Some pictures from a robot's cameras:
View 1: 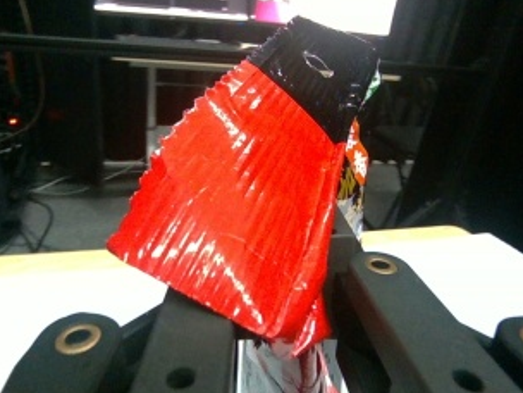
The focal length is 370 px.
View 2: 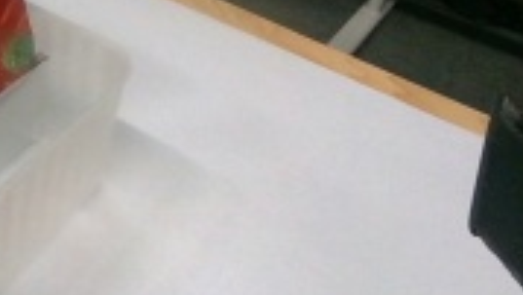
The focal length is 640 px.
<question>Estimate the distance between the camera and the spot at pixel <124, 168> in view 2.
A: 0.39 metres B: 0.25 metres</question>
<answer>A</answer>
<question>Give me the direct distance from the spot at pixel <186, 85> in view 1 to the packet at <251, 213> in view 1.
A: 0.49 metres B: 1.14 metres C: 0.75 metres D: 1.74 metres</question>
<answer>D</answer>
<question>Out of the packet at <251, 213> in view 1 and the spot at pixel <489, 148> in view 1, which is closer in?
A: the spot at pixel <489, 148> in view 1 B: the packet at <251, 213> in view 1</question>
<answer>B</answer>
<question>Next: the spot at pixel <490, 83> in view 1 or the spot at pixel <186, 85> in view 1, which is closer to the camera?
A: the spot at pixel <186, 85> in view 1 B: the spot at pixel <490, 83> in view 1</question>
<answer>B</answer>
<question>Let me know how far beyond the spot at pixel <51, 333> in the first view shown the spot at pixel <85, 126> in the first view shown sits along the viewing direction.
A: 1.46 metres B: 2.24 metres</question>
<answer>A</answer>
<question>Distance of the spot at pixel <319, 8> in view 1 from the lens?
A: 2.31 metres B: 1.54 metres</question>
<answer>B</answer>
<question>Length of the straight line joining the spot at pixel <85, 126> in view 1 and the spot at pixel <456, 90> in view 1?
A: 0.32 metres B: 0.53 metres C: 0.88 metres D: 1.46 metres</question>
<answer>D</answer>
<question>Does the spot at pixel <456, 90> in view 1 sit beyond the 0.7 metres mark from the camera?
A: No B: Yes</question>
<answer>B</answer>
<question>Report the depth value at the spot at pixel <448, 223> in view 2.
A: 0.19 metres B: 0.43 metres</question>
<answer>B</answer>
